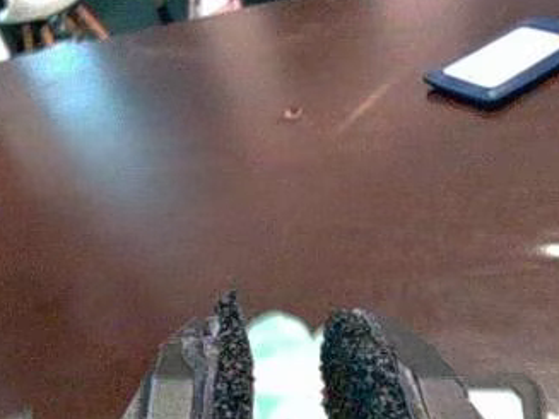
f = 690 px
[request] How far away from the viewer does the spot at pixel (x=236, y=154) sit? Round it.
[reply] I'd say 50 centimeters.
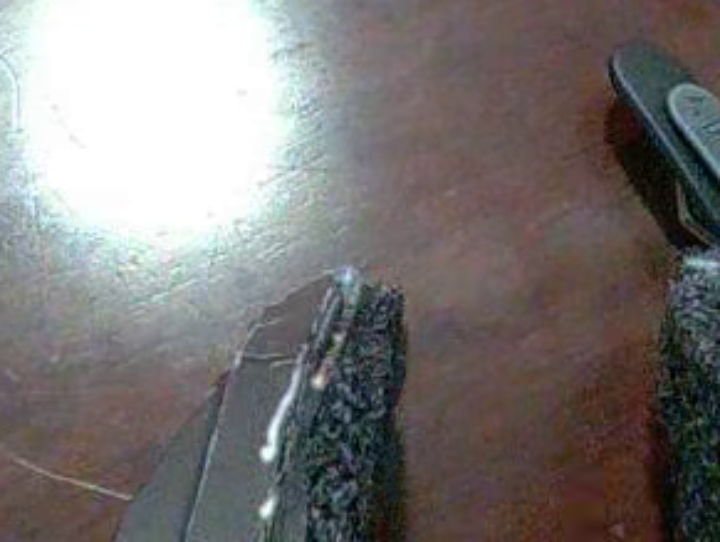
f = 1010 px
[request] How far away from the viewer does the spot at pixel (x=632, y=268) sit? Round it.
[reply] I'd say 12 centimeters.
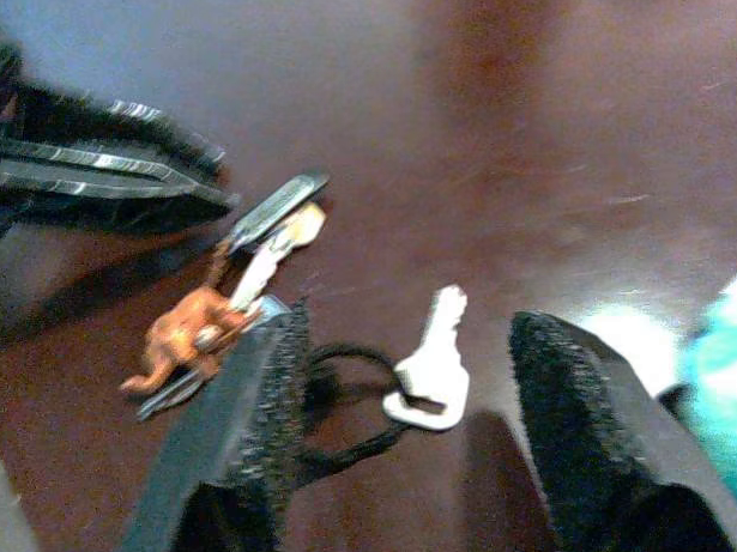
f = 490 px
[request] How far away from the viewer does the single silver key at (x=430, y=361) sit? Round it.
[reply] I'd say 14 centimeters.
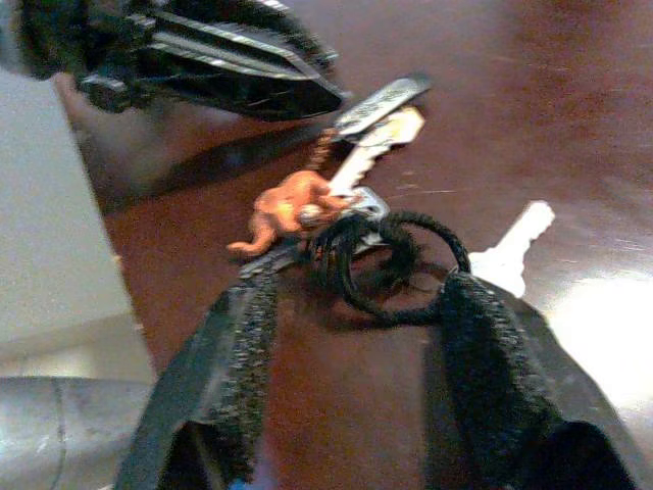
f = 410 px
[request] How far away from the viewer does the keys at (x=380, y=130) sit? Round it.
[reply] I'd say 16 centimeters.
